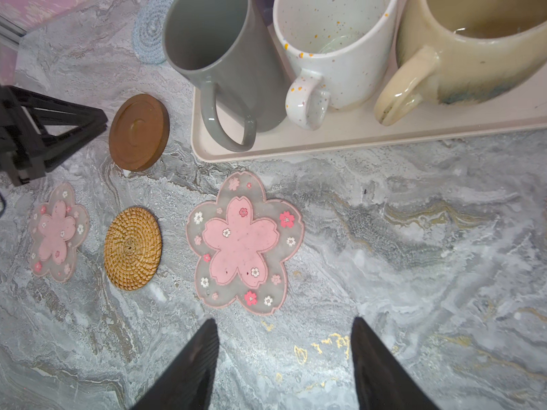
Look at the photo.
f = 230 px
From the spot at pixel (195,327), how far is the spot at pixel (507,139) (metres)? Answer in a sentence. The vector from the spot at pixel (195,327) to the spot at pixel (507,139) has a length of 0.366m.
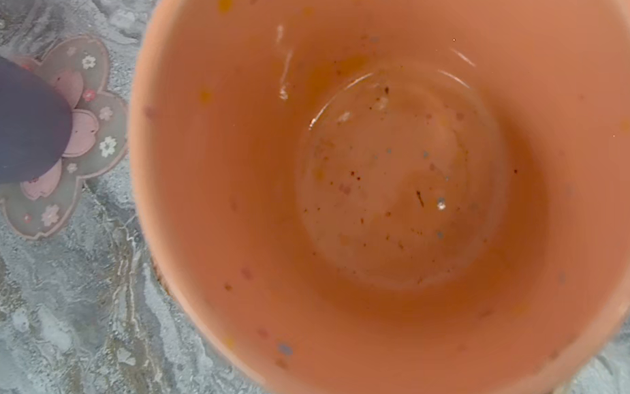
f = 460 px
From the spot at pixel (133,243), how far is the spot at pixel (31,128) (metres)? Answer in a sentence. The vector from the spot at pixel (133,243) to the spot at pixel (31,128) has a length of 0.104m.
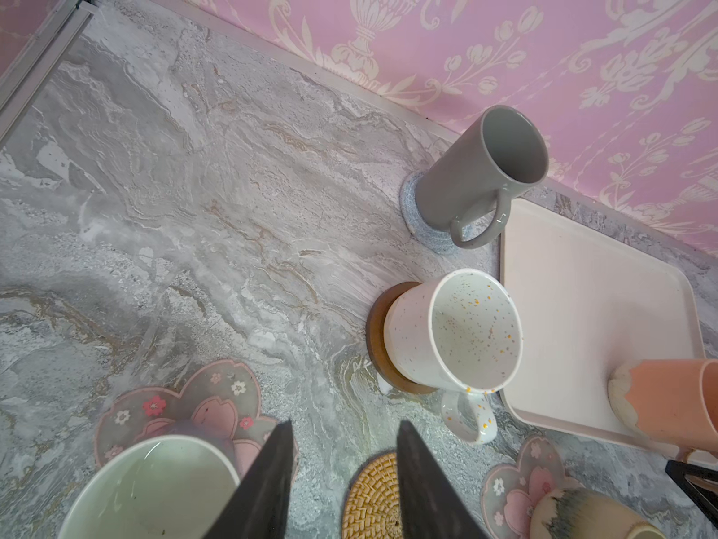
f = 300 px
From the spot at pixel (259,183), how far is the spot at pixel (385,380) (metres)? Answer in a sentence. The vector from the spot at pixel (259,183) to the spot at pixel (385,380) has a length of 0.230m.
